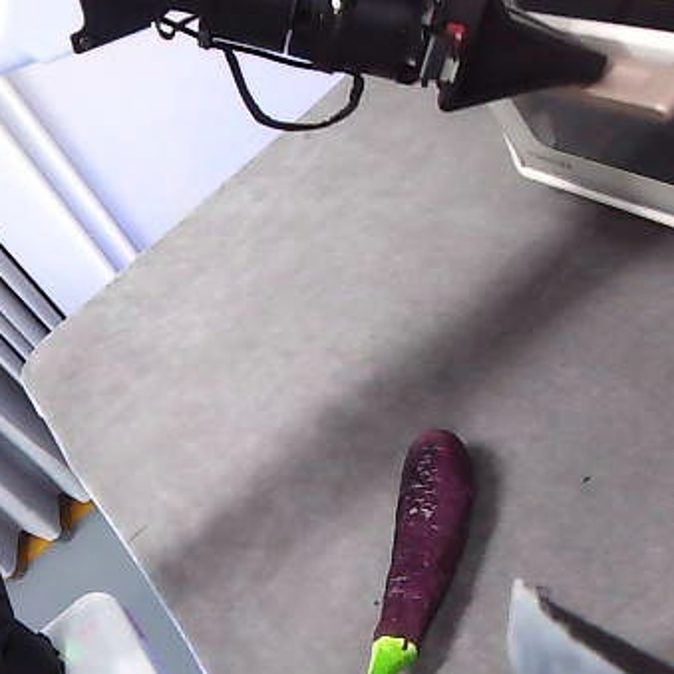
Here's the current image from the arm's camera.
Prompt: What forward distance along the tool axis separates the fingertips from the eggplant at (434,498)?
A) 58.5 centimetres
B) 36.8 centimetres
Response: B

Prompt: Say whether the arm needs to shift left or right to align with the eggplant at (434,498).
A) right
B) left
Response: A

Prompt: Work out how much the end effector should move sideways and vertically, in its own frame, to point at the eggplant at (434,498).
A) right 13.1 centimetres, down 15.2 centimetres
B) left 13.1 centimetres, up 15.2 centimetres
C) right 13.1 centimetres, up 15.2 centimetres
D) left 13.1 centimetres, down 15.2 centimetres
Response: A

